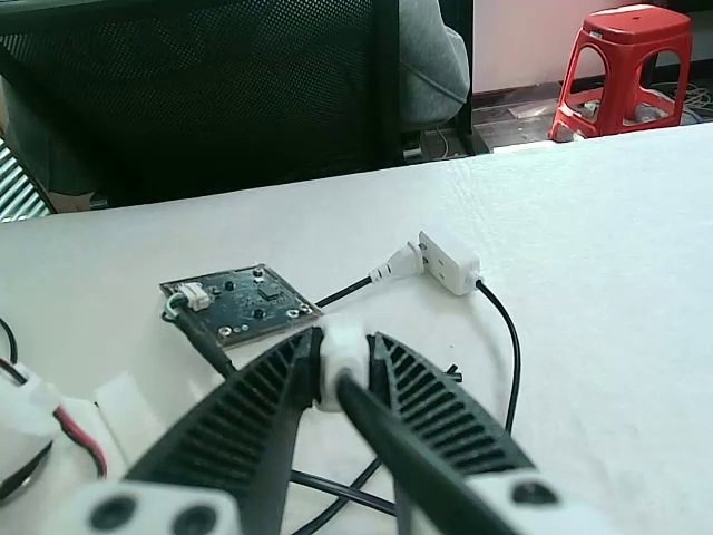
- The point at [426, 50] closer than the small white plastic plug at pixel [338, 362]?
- No.
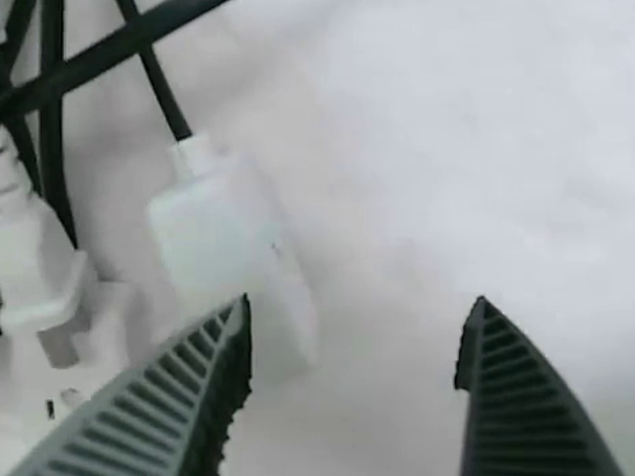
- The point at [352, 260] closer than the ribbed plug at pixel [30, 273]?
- No.
